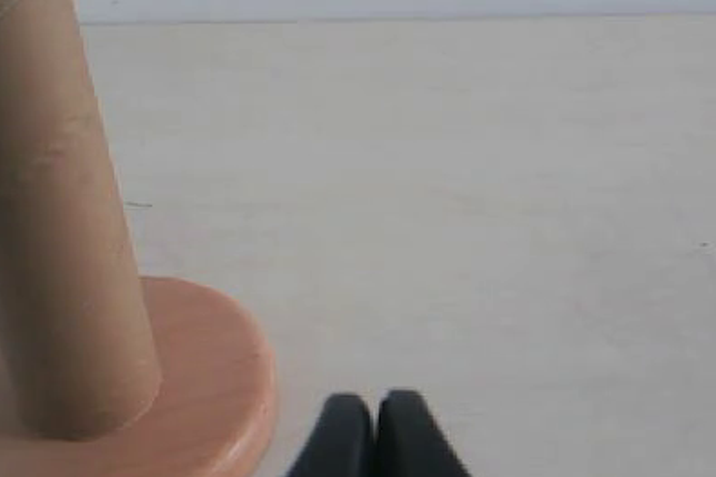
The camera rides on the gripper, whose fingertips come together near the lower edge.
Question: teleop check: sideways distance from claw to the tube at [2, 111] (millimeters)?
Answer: Close to 98 mm to the left.

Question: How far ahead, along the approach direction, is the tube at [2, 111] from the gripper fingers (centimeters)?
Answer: The tube at [2, 111] is 13.1 cm ahead.

